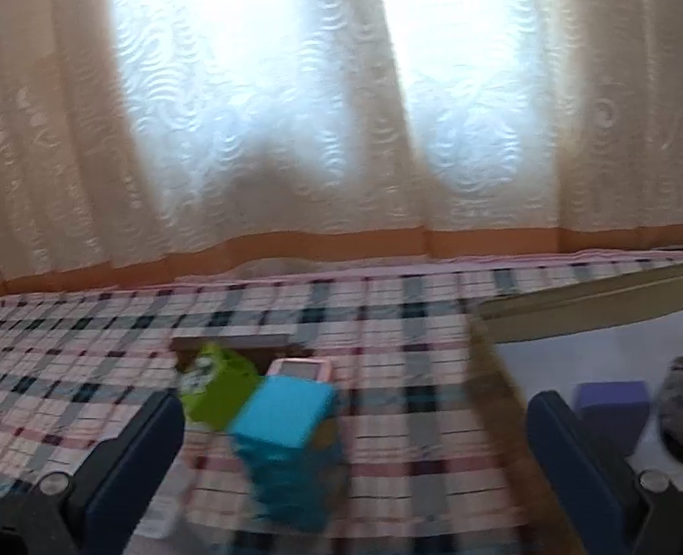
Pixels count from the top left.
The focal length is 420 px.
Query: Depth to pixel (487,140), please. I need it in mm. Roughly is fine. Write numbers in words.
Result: three hundred forty-six millimetres
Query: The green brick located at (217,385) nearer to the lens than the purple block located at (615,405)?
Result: no
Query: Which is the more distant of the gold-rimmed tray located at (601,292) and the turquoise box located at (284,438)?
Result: the gold-rimmed tray
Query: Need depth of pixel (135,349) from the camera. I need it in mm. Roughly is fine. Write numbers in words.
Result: three hundred twenty-one millimetres
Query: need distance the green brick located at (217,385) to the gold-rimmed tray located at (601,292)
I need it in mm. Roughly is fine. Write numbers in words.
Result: two hundred fifty-five millimetres
